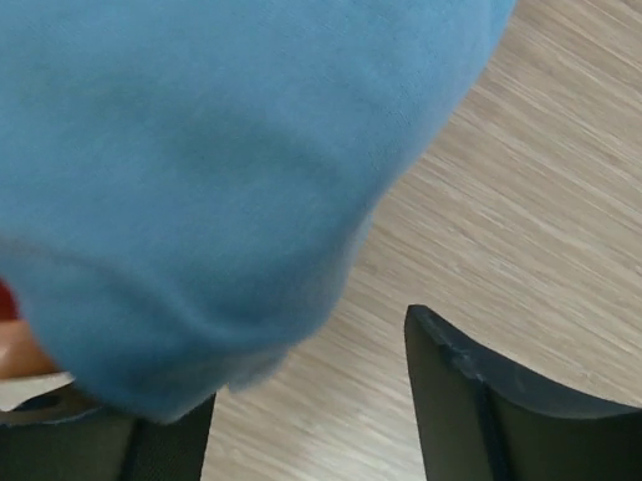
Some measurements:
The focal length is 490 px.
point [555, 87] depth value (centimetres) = 28.2
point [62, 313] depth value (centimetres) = 6.9
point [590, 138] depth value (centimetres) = 28.0
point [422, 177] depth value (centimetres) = 26.3
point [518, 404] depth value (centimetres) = 7.3
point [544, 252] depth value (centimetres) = 26.7
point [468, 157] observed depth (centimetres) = 26.8
